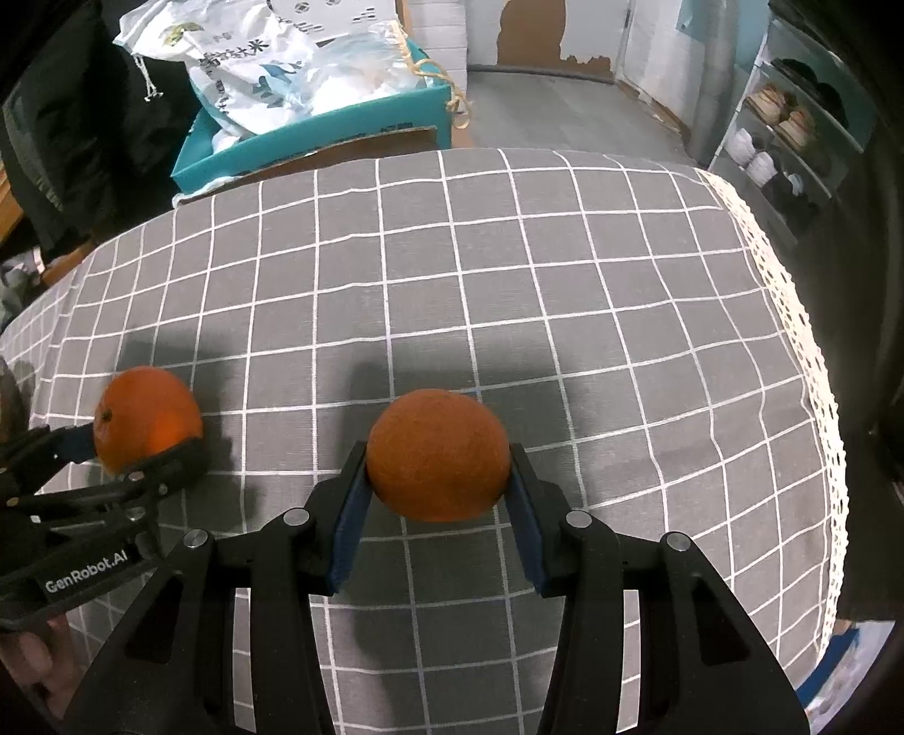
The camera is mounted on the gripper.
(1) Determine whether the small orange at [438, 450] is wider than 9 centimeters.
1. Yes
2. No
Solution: 2.
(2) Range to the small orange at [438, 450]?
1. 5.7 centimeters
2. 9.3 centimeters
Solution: 2.
